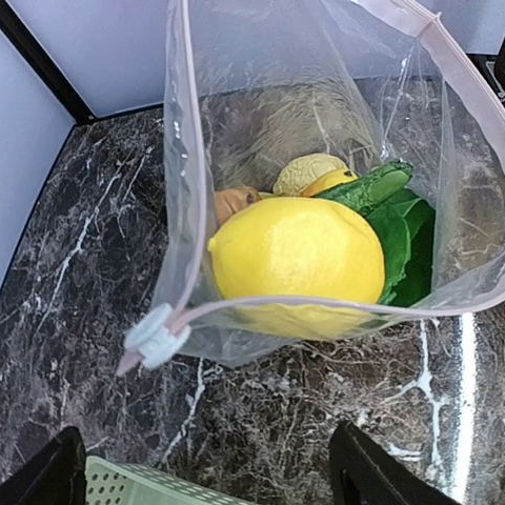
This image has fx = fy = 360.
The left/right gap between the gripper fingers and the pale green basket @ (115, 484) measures 8.5 cm to the left.
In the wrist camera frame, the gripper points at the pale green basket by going down.
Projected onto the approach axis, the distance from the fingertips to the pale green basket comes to 11.3 cm.
